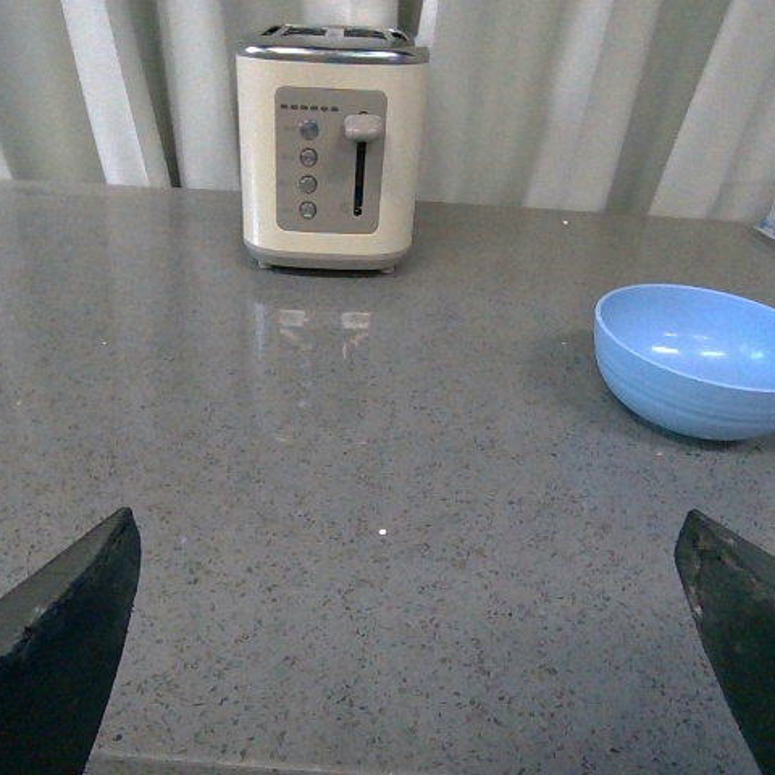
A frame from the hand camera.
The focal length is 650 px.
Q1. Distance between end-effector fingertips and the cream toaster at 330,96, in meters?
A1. 0.445 m.

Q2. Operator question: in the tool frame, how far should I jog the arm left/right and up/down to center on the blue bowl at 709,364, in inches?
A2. Move the gripper 9.2 in right and 4.8 in down.

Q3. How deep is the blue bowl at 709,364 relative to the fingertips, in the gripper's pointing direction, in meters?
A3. 0.300 m forward.

